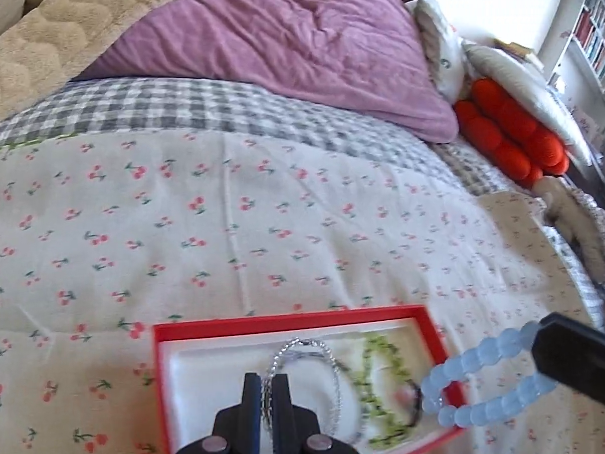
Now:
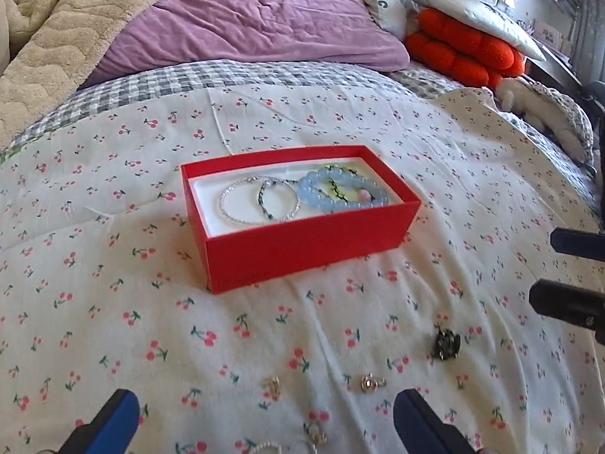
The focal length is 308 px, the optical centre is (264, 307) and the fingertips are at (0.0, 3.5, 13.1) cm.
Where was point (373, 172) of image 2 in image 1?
[422, 344]
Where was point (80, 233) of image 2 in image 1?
[10, 351]
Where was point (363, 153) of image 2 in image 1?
[417, 314]
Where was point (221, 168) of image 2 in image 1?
[219, 332]
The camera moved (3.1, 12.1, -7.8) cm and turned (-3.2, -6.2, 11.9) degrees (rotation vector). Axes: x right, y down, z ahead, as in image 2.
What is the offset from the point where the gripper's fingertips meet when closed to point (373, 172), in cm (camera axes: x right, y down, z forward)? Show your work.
Same point in image 1: (422, 344)
Lens distortion: too large to triangulate
Depth by eye: about 25.7 cm
Right of the camera: about 10.3 cm
Down from the camera: about -12.6 cm
Offset = (right, down, depth) - fingertips = (10.3, -12.6, 25.7) - (0.0, 3.5, 13.1) = (10.3, -16.1, 12.6) cm
Would closing now pinch that exact spot? no
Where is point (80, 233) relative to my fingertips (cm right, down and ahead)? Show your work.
Same point in image 1: (10, 351)
Lens distortion: too large to triangulate
Depth by eye: about 24.6 cm
Right of the camera: about -17.3 cm
Down from the camera: about -7.0 cm
Offset = (right, down, depth) - fingertips = (-17.3, -7.0, 24.6) - (0.0, 3.5, 13.1) = (-17.3, -10.5, 11.5) cm
Would closing now pinch that exact spot? no
